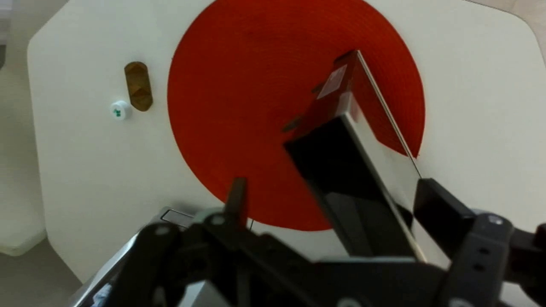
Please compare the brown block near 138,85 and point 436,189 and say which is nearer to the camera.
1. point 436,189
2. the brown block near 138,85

1.

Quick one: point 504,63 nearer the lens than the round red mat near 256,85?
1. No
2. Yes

2.

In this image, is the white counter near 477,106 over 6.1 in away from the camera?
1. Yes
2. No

1.

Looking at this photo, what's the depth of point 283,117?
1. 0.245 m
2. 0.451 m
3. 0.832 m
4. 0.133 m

2.

